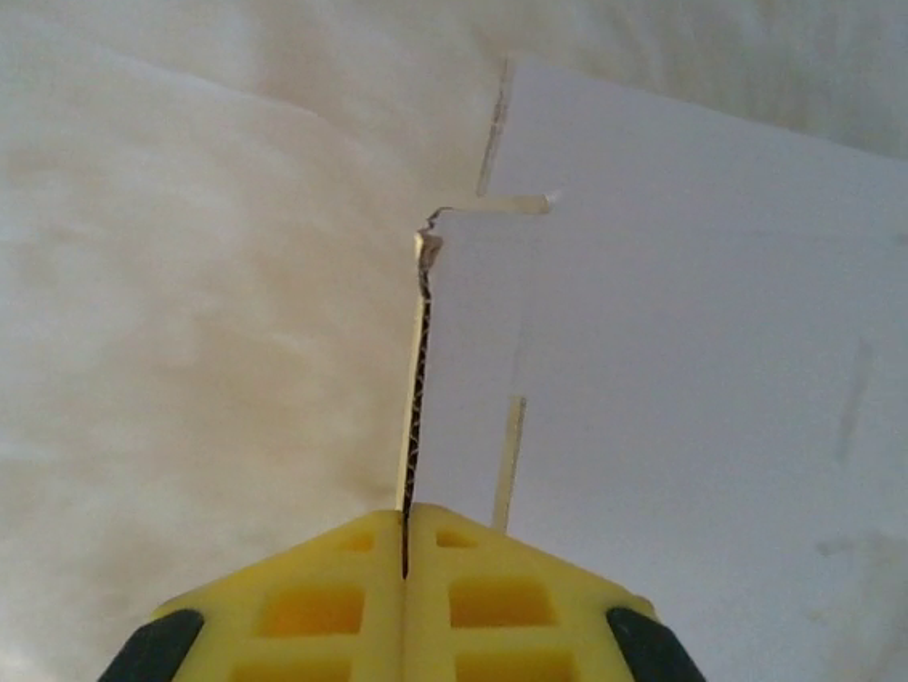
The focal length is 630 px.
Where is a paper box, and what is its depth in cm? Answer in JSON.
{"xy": [663, 353], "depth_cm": 25.9}
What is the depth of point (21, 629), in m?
0.19
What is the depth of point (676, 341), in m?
0.26
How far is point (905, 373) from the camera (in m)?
0.30
